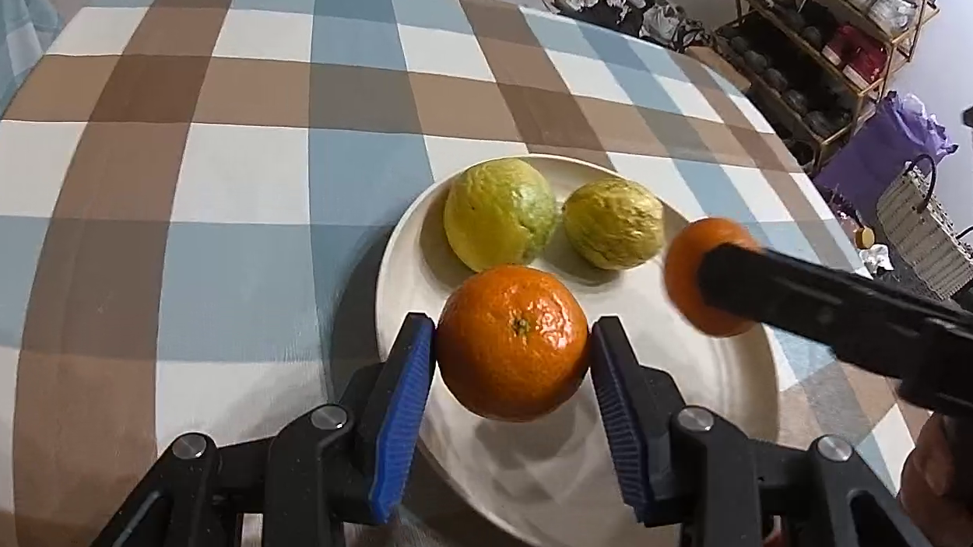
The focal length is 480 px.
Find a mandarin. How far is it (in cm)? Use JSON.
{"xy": [514, 331], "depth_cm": 11.4}
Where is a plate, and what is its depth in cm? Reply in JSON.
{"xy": [539, 478], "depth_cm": 17.9}
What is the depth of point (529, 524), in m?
0.155
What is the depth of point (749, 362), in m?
0.248
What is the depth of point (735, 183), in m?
0.429
